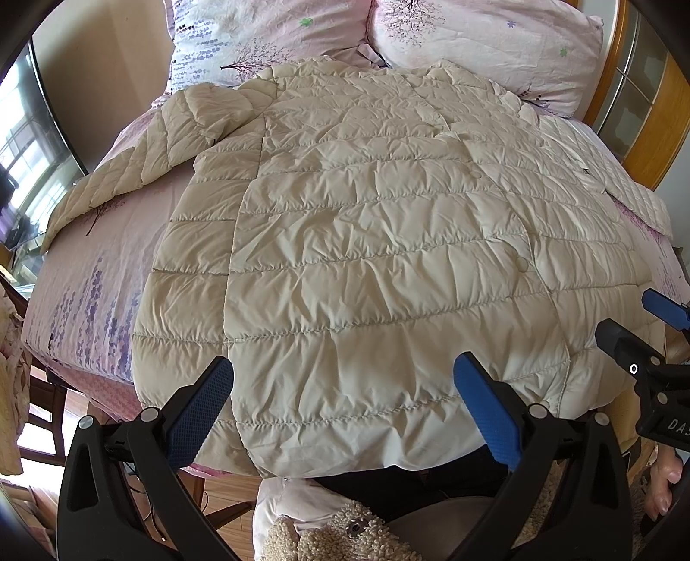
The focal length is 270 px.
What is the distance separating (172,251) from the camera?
16.4 cm

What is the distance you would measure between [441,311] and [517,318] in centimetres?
4.9

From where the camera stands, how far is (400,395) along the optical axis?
119 millimetres

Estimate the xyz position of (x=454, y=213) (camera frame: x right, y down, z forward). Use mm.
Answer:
(76, -47, 169)

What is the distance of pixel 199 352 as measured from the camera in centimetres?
13.5

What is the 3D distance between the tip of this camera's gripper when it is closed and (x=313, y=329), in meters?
0.020

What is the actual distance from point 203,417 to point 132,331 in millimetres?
140

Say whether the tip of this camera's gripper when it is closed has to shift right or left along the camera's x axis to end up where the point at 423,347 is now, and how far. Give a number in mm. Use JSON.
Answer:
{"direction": "right", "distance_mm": 41}

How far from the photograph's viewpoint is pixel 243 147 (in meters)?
0.222

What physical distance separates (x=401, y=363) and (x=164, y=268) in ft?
0.549

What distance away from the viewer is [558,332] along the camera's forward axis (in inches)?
4.81

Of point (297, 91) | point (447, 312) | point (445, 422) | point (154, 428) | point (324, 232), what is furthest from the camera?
point (297, 91)

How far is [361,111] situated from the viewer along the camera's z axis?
256mm

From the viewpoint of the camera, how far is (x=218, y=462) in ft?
0.391

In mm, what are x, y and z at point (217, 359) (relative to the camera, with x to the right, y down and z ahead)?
(-52, 32, 98)

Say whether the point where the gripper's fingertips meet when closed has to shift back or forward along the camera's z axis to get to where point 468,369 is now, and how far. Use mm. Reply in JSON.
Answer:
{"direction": "back", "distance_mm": 37}

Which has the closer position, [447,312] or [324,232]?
[447,312]

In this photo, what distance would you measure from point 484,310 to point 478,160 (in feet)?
0.494

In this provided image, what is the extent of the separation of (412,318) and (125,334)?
0.690ft

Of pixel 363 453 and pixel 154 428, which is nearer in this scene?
pixel 154 428

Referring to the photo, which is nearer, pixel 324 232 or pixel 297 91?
pixel 324 232

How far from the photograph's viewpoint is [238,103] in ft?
0.864

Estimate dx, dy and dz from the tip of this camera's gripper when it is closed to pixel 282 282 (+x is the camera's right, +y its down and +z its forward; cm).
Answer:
(-3.5, -3.5, 2.2)

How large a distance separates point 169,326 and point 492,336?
0.633 ft

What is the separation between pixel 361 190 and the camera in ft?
0.610

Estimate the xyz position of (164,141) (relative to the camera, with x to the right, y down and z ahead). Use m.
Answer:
(-0.212, -0.165, 0.229)

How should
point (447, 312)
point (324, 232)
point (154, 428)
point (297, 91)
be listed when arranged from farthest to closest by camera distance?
point (297, 91), point (324, 232), point (447, 312), point (154, 428)
